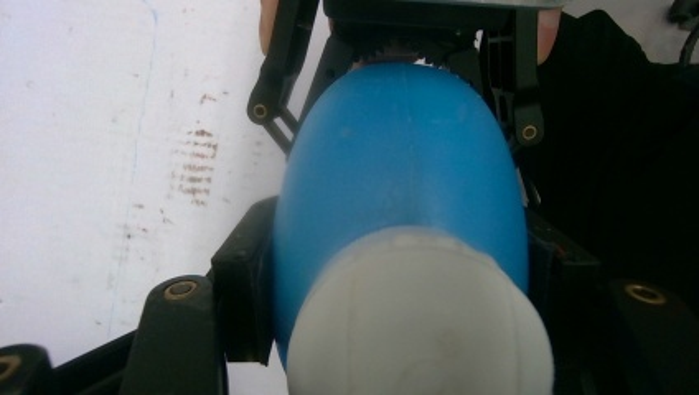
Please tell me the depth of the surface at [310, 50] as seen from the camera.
33.5 centimeters
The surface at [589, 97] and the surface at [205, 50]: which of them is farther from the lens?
the surface at [589, 97]
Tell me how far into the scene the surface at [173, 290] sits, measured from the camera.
7.3 centimeters
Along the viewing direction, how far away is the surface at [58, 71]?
34.0 centimeters
